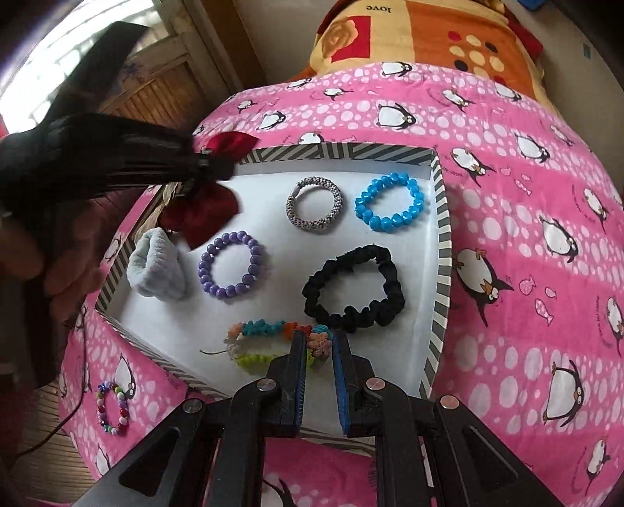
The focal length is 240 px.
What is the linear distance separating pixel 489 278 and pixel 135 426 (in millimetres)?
349

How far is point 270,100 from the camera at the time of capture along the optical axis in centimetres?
36.7

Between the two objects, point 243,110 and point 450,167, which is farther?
point 243,110

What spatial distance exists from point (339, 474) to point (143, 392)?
0.192m

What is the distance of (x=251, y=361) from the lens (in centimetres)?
15.6

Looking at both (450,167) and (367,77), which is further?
(367,77)

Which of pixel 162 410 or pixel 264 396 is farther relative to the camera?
pixel 162 410

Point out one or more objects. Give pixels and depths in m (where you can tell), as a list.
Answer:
- blue bead bracelet [389, 203]
- purple bead bracelet [229, 265]
- pale fluffy band [155, 265]
- multicoloured knitted bracelet [265, 331]
- small bead bracelet [112, 407]
- tray floor [389, 371]: 0.139 m

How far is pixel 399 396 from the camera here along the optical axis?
69mm

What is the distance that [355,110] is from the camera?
0.275 meters

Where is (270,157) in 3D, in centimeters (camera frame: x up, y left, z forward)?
(13.0, 4.7, 23.7)

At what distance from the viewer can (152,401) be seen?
16.5 cm

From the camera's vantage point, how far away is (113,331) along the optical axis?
0.217m

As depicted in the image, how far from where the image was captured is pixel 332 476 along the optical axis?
0.375 ft

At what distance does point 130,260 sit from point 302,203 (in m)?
0.184

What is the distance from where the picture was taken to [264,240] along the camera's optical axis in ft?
0.699

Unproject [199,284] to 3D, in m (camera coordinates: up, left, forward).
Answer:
(-0.007, 0.108, 0.210)

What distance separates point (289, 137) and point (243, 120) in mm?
140
